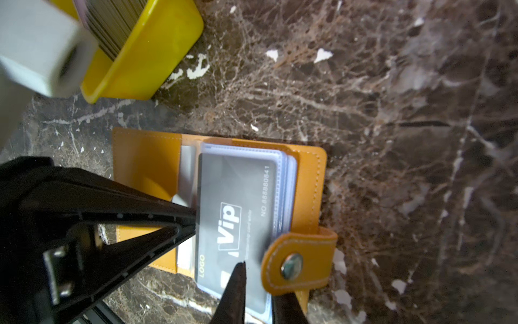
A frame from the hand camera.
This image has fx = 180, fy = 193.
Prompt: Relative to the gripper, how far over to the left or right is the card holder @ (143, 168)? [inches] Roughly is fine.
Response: Left: 3 in

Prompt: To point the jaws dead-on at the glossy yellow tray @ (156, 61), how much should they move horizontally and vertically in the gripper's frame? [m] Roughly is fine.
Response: Left: 0.07 m / up: 0.09 m

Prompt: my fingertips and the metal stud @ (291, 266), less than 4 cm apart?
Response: Yes

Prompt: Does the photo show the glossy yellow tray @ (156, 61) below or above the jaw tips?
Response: Above

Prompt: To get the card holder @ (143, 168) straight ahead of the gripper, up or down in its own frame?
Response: Up

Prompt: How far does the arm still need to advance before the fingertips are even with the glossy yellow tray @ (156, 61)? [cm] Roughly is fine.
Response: 8 cm

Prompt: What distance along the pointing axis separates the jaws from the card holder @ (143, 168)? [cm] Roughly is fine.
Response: 7 cm

